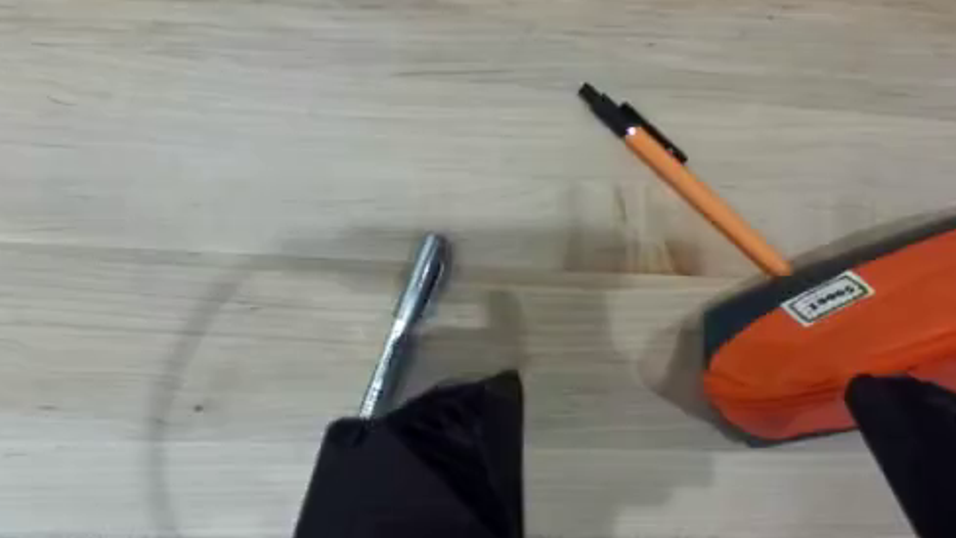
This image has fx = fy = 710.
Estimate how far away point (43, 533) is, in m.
0.34
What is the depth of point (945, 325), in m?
0.29
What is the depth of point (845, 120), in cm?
37.7
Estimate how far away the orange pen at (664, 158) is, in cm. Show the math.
Actual size ≈ 14.2 cm
Opposite edges: (586, 85), (787, 273)
Size in pixels = √((787 − 586)² + (273 − 85)²) = 275 px
Distance from the camera = focal length × actual size / size in pixels = 710 × 14.2 / 275 = 36.7 cm
